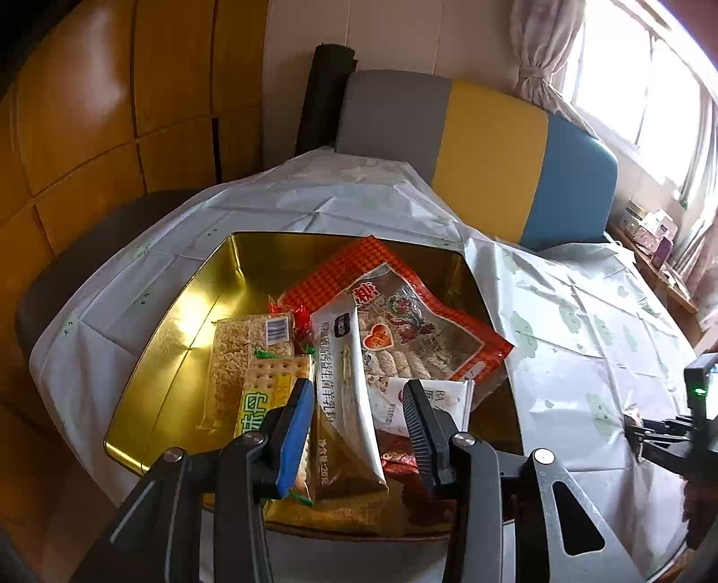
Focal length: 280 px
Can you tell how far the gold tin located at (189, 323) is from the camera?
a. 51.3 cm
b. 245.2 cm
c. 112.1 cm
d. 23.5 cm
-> d.
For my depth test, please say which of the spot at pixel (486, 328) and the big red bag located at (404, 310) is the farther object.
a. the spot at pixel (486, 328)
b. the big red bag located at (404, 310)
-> b.
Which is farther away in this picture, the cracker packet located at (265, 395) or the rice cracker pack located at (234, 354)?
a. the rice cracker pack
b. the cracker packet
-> a.
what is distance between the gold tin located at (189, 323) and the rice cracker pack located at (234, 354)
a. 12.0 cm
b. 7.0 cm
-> b.
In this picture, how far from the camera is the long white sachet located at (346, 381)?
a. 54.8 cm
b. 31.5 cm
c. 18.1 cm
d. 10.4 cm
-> c.
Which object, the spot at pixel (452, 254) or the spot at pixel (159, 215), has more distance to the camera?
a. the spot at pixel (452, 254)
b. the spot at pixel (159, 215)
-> b.
